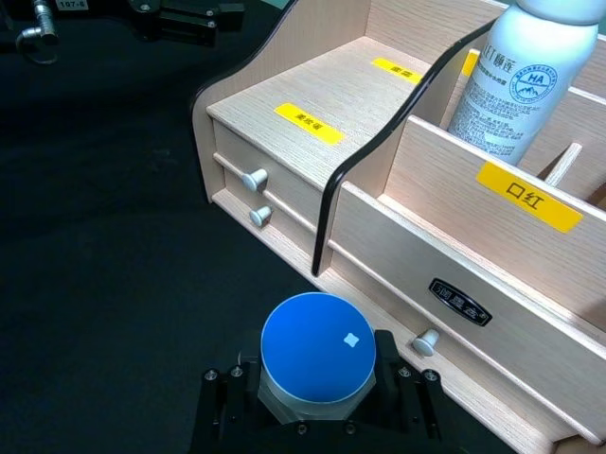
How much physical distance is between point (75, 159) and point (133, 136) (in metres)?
0.05

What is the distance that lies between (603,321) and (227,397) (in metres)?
0.19

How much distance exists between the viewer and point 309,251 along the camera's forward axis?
25.6 centimetres

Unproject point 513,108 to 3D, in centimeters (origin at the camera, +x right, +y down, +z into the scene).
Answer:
(10.1, -5.7, 17.6)

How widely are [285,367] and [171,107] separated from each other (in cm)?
31.8

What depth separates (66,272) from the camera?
9.80 inches

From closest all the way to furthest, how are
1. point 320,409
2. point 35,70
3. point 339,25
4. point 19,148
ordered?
point 320,409 < point 339,25 < point 19,148 < point 35,70

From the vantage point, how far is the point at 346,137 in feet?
0.75

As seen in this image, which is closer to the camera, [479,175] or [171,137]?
[479,175]

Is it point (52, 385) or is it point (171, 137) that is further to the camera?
point (171, 137)

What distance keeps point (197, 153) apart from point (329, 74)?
0.11 meters

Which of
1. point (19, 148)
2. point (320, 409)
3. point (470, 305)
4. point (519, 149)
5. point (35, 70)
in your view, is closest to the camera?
point (320, 409)

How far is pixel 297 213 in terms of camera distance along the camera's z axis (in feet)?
0.77

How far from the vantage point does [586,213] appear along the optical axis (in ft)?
0.55

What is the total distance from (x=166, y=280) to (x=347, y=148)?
146 mm

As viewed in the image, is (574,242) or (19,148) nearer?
(574,242)

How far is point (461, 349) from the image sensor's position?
20.1cm

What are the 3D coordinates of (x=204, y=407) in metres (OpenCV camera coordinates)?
(-0.032, 0.060, 0.122)

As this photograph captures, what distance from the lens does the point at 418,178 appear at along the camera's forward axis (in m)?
0.23

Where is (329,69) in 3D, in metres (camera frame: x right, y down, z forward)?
(0.021, -0.119, 0.281)

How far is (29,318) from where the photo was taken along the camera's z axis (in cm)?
22.8

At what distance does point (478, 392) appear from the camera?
0.21 metres

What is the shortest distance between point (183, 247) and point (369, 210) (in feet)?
0.48
